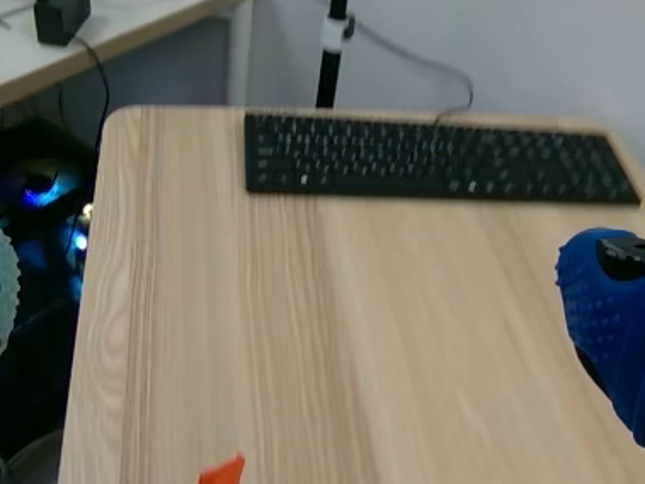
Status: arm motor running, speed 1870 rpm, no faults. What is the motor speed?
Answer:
The motor speed is 1870 rpm.
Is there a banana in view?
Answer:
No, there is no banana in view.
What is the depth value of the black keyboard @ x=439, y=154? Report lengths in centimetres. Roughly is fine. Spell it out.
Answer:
Sixty-nine centimetres
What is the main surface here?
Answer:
It is a light wood-grain tabletop.
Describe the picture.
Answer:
A computer keyboard lies at the back of a light wooden table, with a blue textured object at the right edge and a small orange piece at the bottom.
